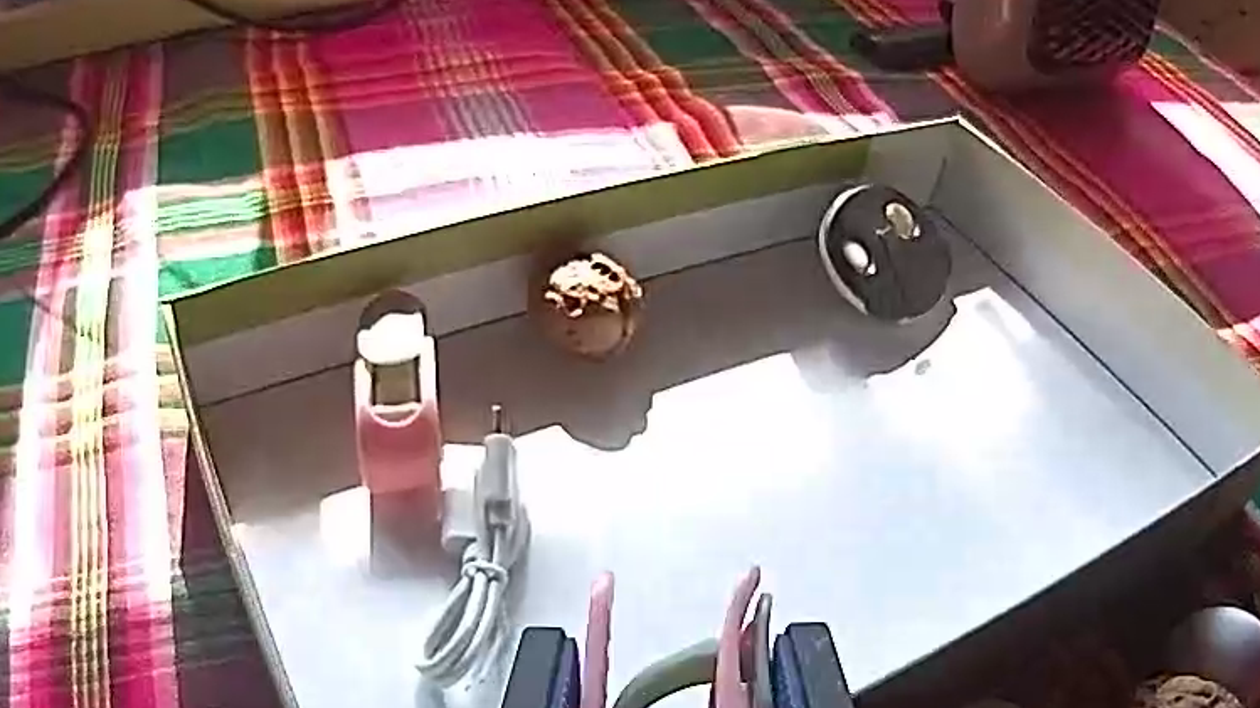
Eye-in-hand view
Determine whether the white ball is down or up from the dark disc in the image. -> Down
Looking at the dark disc, would the white ball have to come closer to the camera or go farther from it to end up there? -> Farther
Imagine someone sliding the box @ (1210, 360) over to the walnut. Right or left, in the image? -> Left
